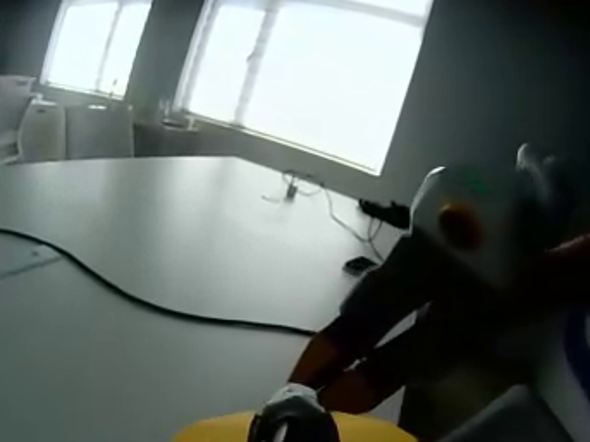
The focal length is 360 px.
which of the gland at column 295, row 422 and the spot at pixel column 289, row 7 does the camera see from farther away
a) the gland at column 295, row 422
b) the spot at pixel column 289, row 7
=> b
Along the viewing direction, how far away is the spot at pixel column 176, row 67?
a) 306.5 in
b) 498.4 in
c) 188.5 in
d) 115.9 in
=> d
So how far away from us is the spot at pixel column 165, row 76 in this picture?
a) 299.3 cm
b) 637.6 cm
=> a
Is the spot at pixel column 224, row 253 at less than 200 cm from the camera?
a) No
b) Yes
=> b
